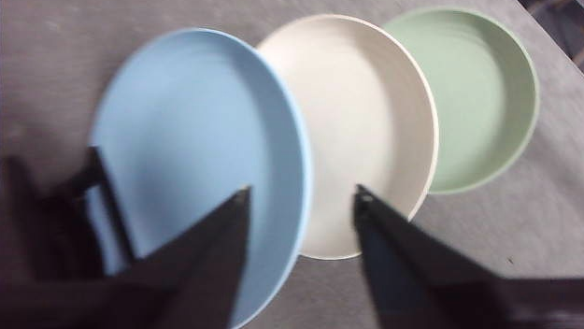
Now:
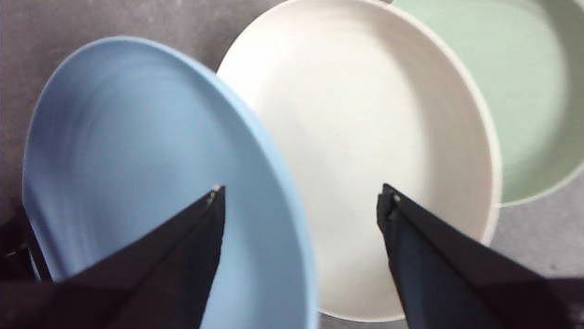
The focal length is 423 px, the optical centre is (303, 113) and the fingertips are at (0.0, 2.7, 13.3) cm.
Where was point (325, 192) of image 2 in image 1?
[315, 170]
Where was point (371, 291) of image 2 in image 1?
[341, 239]
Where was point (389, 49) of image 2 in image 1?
[371, 57]
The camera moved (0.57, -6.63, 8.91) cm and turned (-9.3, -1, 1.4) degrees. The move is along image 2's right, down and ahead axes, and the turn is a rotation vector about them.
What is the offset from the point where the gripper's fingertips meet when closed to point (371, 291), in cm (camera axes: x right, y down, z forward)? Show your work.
Match in image 1: (341, 239)
Lens distortion: small
Without the rotation = (341, 239) rotated by (9.3, 1, -1.4) degrees = (349, 166)
Parallax in y = 166 - 291 = -125 px
Pixels from centre = 166 - 113 = 53 px
Depth = (focal length * move down - pixels from centre * move ahead) / parallax = (423 * (-6.63) - 53 * 8.91) / (-125) = (-2804.49 - 472.23) / (-125) = -3276.72 / (-125) = 26.2 cm
Right of the camera = (x - centre x) * depth / focal length = (371 - 303) * 26.2 / 423 = 4.2 cm
Down from the camera = (y - centre y) * depth / focal length = (291 - 113) * 26.2 / 423 = 11.0 cm
Offset = (right, down, depth) - fingertips = (4.2, 11.0, 26.2) - (0.0, 2.7, 13.3) = (4.2, 8.3, 12.9) cm
Between the fingers? no
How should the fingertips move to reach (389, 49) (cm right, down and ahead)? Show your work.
Match in image 1: (371, 57)
Lens distortion: small
Without the rotation = (371, 57) rotated by (9.3, 1, -1.4) degrees = (379, -17)
Parallax in y = -17 - 49 = -66 px
Pixels from centre = -17 - 113 = -130 px
Depth = (focal length * move down - pixels from centre * move ahead) / parallax = (423 * (-6.63) - (-130) * 8.91) / (-66) = (-2804.49 - (-1158.3)) / (-66) = -1646.19 / (-66) = 24.9 cm
Right of the camera = (x - centre x) * depth / focal length = (389 - 303) * 24.9 / 423 = 5.1 cm
Down from the camera = (y - centre y) * depth / focal length = (49 - 113) * 24.9 / 423 = -3.8 cm
Offset = (right, down, depth) - fingertips = (5.1, -3.8, 24.9) - (0.0, 2.7, 13.3) = (5.1, -6.5, 11.6) cm
Between the fingers? no
